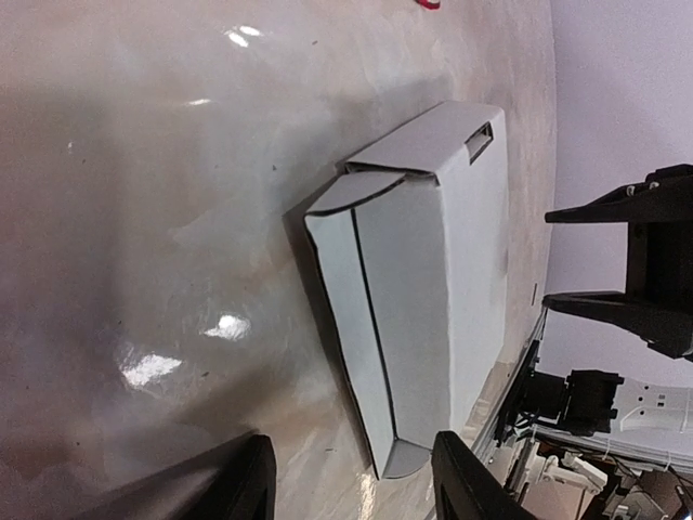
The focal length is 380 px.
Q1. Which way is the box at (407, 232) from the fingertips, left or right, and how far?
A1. 1.4 cm to the right

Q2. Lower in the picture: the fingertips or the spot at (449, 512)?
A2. the spot at (449, 512)

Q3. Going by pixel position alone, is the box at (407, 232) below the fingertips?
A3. no

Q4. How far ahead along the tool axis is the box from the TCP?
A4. 2.9 cm

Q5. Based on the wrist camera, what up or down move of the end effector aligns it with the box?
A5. 5.0 cm up

